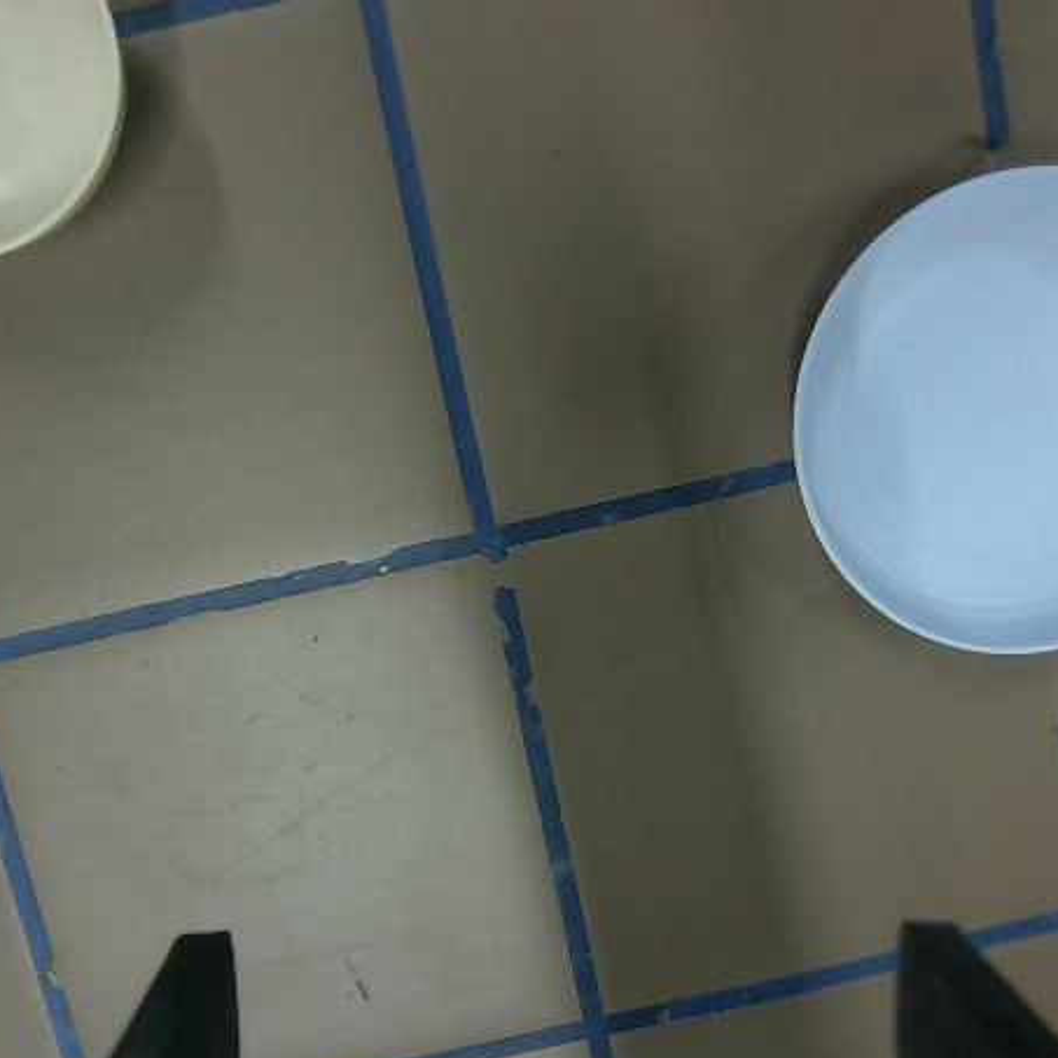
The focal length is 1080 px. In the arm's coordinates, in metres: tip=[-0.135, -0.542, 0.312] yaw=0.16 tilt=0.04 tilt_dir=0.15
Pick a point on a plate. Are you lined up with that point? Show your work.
Plate: pixel (1005, 407)
Spot straight below the gripper: (478, 613)
Gap right in the image ≈ 0.230 m
Gap up in the image ≈ 0.087 m
Image right, in the arm's axes = (cos(yaw), sin(yaw)) = (cos(0.16), sin(0.16)) = (0.987, 0.159)
Image up, in the arm's axes = (-sin(yaw), cos(yaw)) = (-0.159, 0.987)
Move = gap right × image right + gap up × image up = 0.230 × (0.987, 0.159) + 0.087 × (-0.159, 0.987) = (0.213, 0.122) m
Target = tip + move = (-0.135, -0.542) + (0.213, 0.122) = (0.078, -0.420) m
Length of the move = √(0.213² + 0.122²) = 0.245 m
Lined up (within 0.02 m)? 0.245 ≥ 0.02, so no
